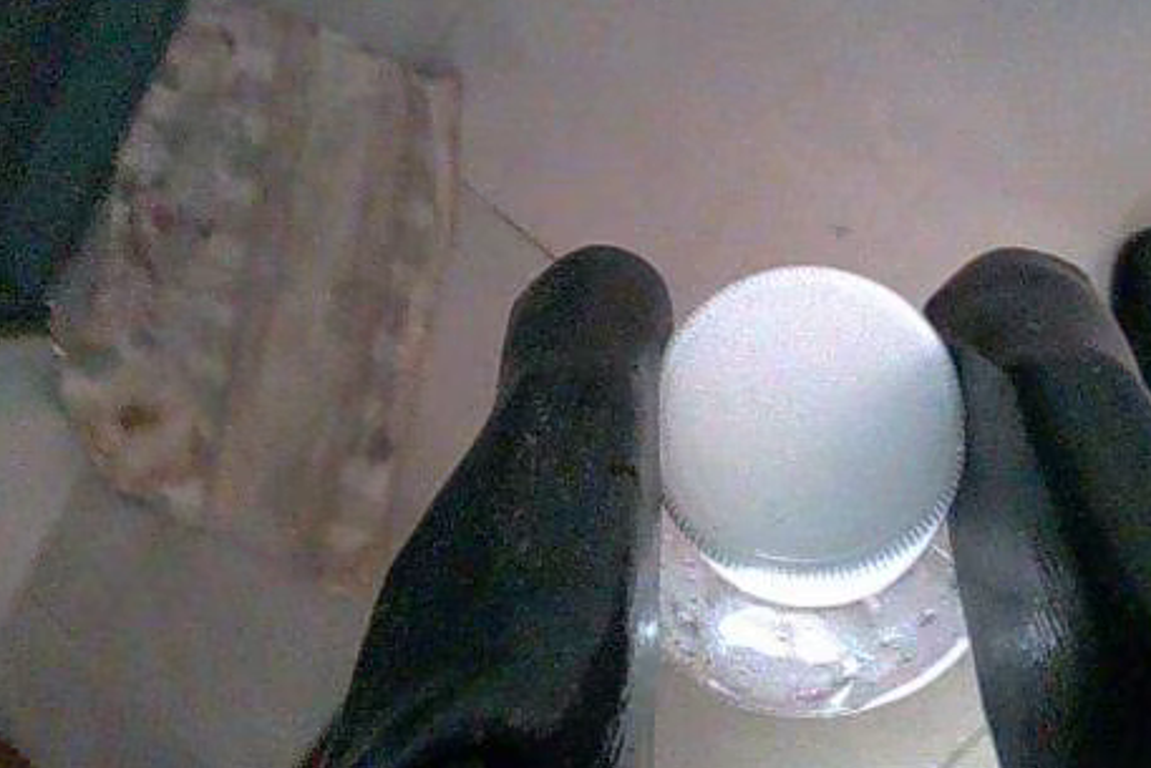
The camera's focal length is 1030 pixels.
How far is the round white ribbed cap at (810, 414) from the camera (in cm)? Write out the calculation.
Real size ≈ 3.0 cm
Opposite edges: (810, 268), (810, 605)
Apparent size = 605 − 268 = 337 px
Distance = focal length × real size / apparent size = 1030 × 3.0 / 337 = 9.2 cm
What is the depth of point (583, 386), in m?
0.081
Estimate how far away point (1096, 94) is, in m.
0.601
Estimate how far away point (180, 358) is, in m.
0.802
